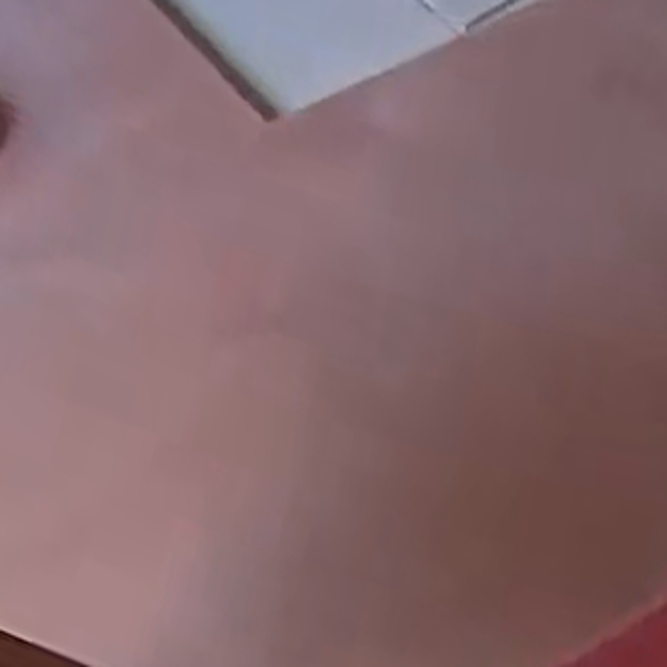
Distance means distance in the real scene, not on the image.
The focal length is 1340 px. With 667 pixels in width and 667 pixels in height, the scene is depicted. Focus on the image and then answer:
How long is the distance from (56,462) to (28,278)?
0.162 meters

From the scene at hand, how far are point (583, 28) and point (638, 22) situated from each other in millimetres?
44

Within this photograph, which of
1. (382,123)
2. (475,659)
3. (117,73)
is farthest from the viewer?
(117,73)

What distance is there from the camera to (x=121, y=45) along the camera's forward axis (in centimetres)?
122.3

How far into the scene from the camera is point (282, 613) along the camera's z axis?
86.2 cm

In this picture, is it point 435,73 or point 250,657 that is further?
point 435,73

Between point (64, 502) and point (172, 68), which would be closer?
point (64, 502)

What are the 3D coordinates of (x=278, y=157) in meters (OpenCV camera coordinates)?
(-0.048, -0.151, 1.150)

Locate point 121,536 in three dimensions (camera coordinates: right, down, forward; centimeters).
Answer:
(-14.0, 13.4, 87.7)

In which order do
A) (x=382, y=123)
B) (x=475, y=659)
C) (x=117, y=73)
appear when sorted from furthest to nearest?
(x=117, y=73), (x=382, y=123), (x=475, y=659)

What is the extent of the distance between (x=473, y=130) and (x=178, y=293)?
0.294 m

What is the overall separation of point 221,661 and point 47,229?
14.42 inches

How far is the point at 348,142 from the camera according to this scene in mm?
1112

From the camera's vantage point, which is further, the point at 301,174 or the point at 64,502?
the point at 301,174

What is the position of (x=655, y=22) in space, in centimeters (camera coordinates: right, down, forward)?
(25.9, -25.2, 110.7)

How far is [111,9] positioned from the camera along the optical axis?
1238 mm

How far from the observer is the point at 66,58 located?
4.048 feet

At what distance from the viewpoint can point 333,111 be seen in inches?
44.36

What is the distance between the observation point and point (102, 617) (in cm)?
86.2

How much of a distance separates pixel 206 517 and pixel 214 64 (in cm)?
46.7

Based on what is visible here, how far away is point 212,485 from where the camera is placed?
88.2cm

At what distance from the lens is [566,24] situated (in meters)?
1.091

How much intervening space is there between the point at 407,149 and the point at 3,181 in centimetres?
32.8
